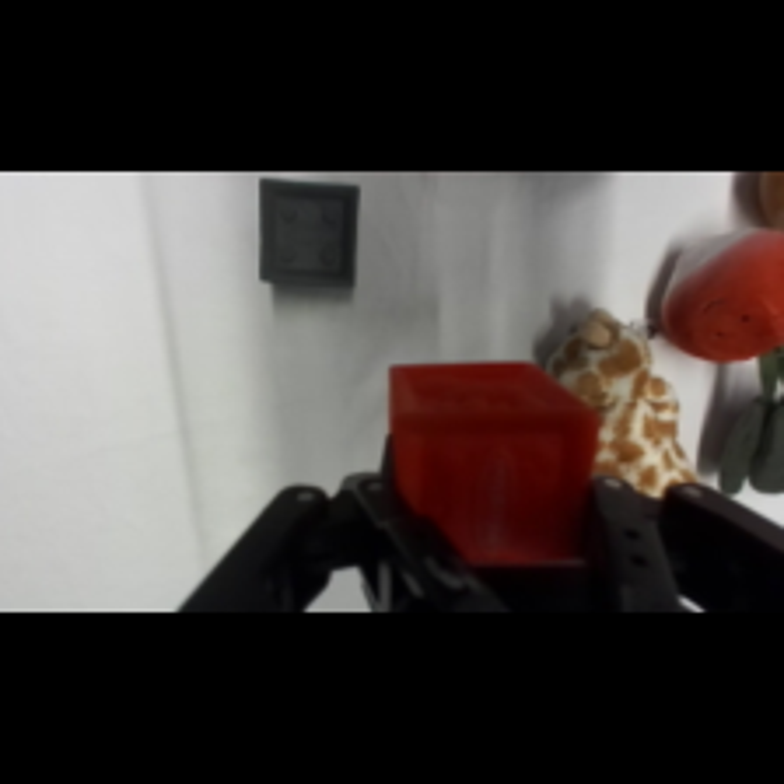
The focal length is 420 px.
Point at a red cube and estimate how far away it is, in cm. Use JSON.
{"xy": [488, 460], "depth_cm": 11.2}
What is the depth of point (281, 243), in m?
0.24
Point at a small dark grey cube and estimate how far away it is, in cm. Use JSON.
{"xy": [309, 232], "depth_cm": 24.3}
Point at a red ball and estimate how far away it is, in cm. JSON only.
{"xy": [740, 295], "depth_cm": 24.8}
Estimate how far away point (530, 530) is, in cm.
11.7
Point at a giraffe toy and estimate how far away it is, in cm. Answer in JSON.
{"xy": [624, 407], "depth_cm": 27.7}
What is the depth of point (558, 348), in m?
0.32
